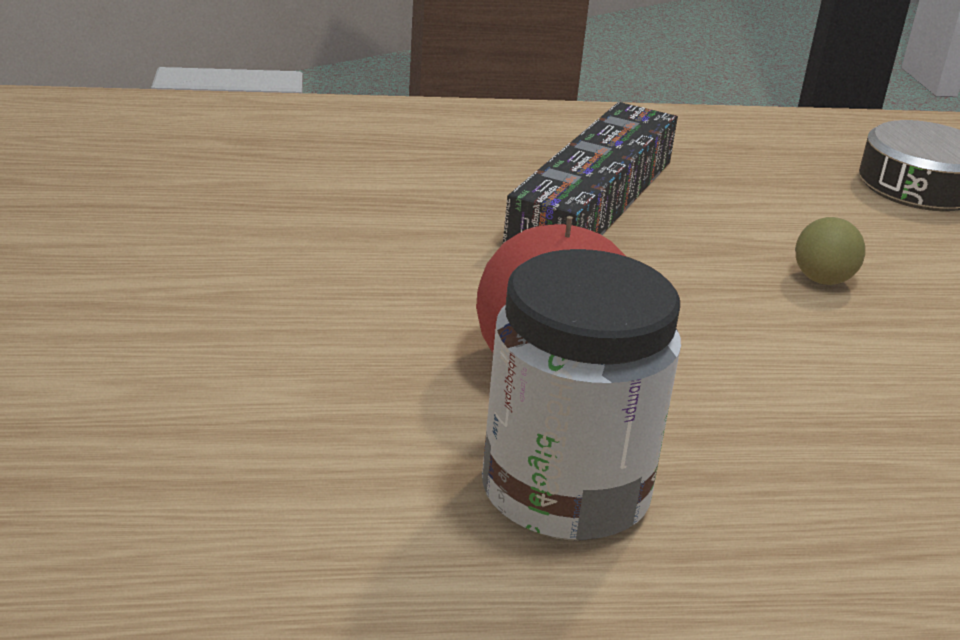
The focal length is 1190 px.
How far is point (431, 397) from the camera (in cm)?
57.5
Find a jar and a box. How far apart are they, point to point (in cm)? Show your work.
Jar: pixel (580, 392), depth: about 44.9 cm
Box: pixel (595, 172), depth: about 72.9 cm
Gap across the image: about 12.3 cm
Depth gap = 72.9 - 44.9 = 28.0 cm
Straight-line distance = sqrt(gap across the image^2 + depth gap^2) = sqrt(12.3^2 + 28.0^2) = 30.6 cm
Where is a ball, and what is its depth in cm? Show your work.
Position in the image: (830, 250)
Edges: (795, 251), (865, 251)
Apparent size = 865 - 795 = 70 px
Real size: about 3.9 cm
Depth = focal length * real size / apparent size = 1190 * 3.9 / 70 = 66.3 cm
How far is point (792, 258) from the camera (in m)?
0.730
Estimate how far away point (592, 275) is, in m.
0.476
